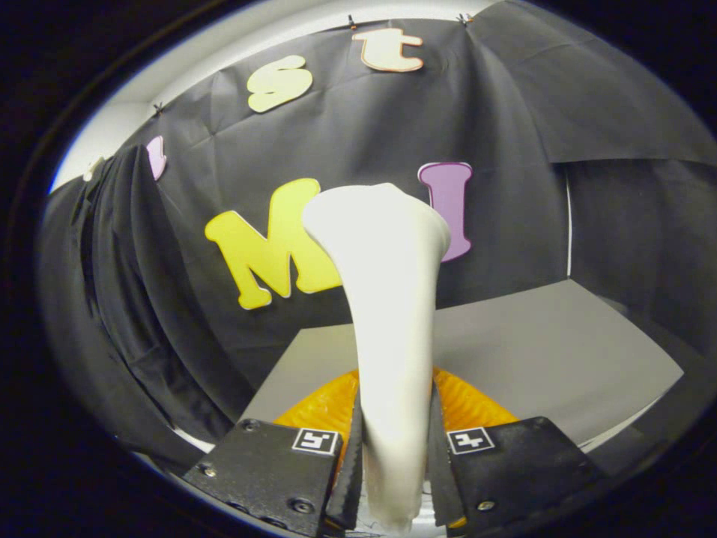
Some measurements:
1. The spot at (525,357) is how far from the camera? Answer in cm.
Estimated at 19.8 centimetres.
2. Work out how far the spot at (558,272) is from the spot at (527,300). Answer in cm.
~38.6 centimetres
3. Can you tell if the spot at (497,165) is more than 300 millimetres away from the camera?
yes
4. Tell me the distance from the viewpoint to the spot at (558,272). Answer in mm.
The depth is 516 millimetres.
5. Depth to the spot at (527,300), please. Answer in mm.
298 millimetres.
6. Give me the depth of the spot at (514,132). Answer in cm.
Roughly 40.4 centimetres.
